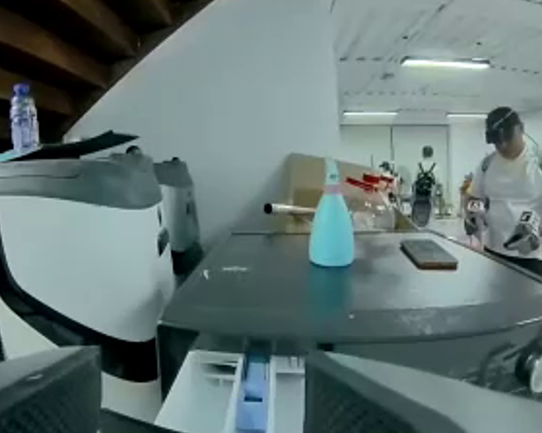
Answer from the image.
| the spot at column 344, row 239 distance to camera | 0.55 m |
| Euclidean the spot at column 80, row 127–the spot at column 344, row 239 | 1.77 m |
| depth gap the spot at column 401, row 10 vs the spot at column 292, row 68 | 0.83 m |
| point-to-point distance the spot at column 356, row 154–the spot at column 292, row 68 | 3.85 m |
